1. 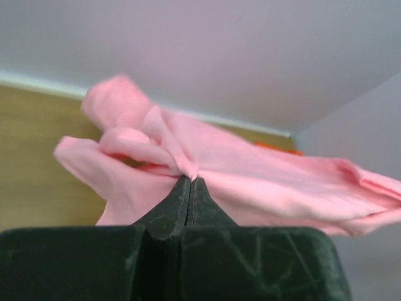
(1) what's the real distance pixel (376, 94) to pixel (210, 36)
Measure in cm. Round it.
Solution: 58 cm
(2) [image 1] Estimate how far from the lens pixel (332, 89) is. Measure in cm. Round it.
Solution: 73 cm
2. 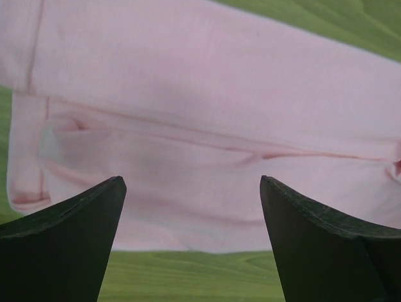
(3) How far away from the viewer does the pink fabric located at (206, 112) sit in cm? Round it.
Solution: 22 cm
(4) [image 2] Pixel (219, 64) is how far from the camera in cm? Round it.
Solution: 21 cm
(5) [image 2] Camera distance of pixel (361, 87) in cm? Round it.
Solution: 25 cm
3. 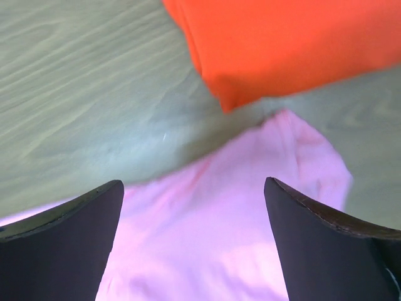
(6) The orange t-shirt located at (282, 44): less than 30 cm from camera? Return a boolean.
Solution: true
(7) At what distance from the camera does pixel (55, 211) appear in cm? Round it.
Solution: 9 cm
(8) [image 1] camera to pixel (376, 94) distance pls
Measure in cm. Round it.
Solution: 75 cm
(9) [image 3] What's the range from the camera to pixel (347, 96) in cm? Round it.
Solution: 19 cm
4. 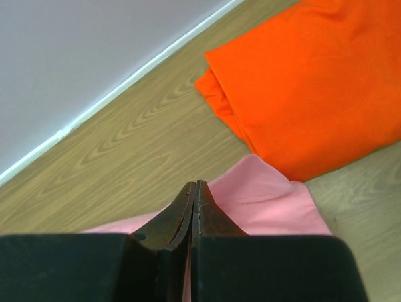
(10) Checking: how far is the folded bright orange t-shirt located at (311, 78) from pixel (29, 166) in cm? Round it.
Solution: 47 cm
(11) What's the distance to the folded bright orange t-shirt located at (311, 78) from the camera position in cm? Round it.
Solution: 28 cm
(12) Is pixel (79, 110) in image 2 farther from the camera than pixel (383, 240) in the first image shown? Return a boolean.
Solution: false
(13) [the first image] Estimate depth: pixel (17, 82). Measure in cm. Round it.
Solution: 54 cm
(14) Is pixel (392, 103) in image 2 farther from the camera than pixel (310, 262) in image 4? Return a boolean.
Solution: true
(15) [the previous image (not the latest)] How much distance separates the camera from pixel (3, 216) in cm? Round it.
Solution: 26 cm
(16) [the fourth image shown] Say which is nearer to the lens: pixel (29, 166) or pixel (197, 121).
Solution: pixel (197, 121)
